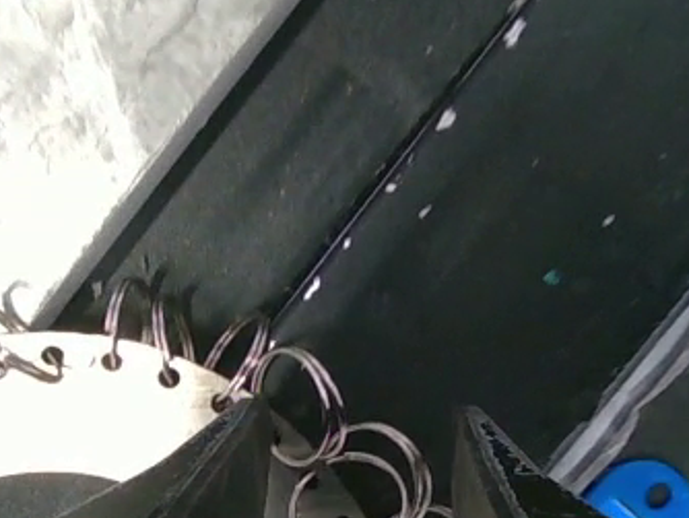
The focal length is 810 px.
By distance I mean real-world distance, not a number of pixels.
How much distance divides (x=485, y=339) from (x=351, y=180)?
4.1 cm

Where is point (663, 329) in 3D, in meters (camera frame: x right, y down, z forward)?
(0.063, 0.014, 0.157)

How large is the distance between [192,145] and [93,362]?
46mm

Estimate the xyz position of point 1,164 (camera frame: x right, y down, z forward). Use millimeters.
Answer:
(-65, -18, 158)

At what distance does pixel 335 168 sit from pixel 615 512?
88mm

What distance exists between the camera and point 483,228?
15.7cm

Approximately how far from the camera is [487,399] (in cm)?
15.9

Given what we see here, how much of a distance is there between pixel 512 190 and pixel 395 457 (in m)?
0.057

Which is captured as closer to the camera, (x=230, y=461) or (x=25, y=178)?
(x=230, y=461)

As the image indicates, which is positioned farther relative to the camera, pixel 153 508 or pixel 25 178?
pixel 25 178

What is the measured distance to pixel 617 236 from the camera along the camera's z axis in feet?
0.514

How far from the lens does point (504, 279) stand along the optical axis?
15.7 cm

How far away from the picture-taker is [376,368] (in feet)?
0.520

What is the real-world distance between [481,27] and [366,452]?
8.6 centimetres

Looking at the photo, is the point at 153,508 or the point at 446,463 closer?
the point at 153,508

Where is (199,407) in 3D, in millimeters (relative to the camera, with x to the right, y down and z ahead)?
(-28, 29, 157)

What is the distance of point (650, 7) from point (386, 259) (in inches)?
2.71

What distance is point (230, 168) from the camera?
0.161 meters

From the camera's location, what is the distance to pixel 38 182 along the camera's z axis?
0.158m

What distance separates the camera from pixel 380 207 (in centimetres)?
15.7

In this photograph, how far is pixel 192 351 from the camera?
0.162 m
